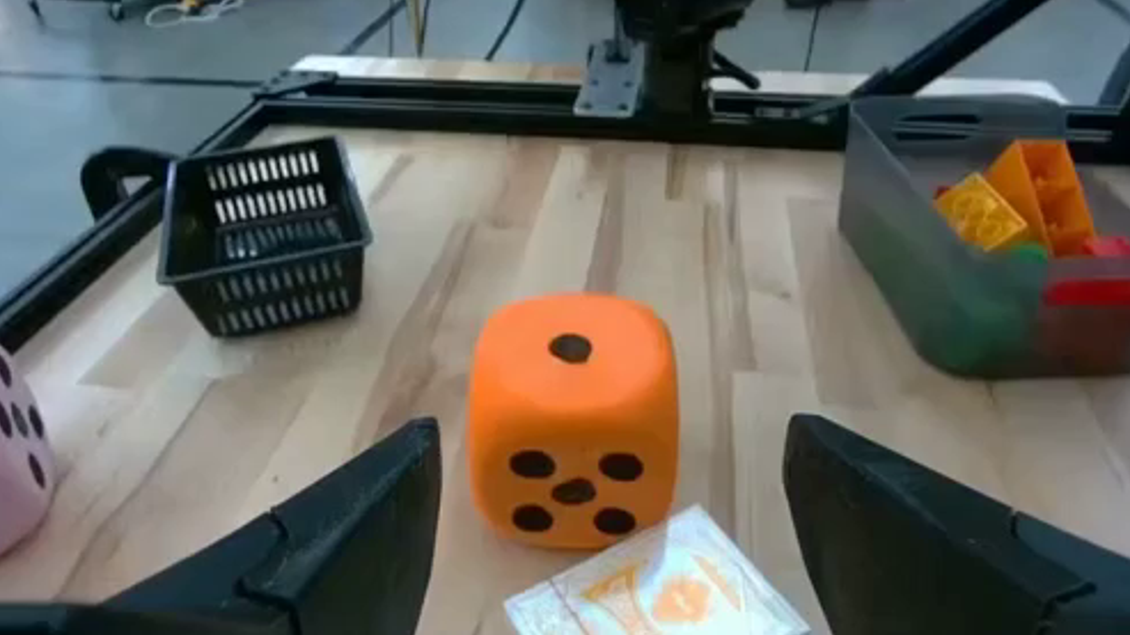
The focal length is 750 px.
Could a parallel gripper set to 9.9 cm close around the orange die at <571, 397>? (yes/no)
yes
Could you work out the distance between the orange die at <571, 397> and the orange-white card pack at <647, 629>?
Between the orange die at <571, 397> and the orange-white card pack at <647, 629>, the distance is 8.7 cm.
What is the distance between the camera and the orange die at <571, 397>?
Along the camera's viewing axis, the orange die at <571, 397> is 27.0 cm out.
